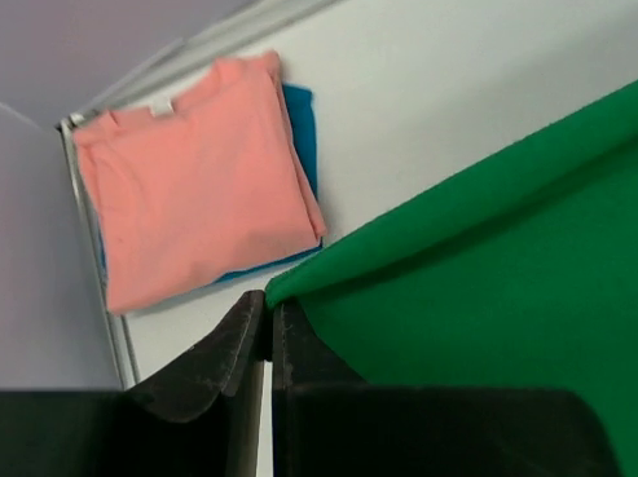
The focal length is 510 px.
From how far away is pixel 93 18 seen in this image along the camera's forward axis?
1.743ft

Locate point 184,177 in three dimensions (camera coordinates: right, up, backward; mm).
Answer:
(-140, 63, -518)

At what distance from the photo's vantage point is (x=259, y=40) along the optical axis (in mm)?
582

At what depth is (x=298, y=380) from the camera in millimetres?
83

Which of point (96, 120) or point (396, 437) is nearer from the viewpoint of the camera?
point (396, 437)

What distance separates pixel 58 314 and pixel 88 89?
287 mm

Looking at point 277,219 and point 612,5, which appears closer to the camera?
point 277,219

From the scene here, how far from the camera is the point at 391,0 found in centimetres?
54.8

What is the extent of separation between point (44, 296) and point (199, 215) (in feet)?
0.69

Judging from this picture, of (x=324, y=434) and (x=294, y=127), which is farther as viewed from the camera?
(x=294, y=127)

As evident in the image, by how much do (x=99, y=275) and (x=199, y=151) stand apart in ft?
0.70

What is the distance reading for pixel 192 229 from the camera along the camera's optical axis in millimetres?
491

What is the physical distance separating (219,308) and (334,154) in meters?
0.20

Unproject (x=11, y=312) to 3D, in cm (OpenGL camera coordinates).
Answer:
(-30.8, -7.4, -48.5)

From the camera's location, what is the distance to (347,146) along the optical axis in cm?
52.9

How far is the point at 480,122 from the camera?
19.68 inches

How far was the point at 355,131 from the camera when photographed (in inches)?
20.87
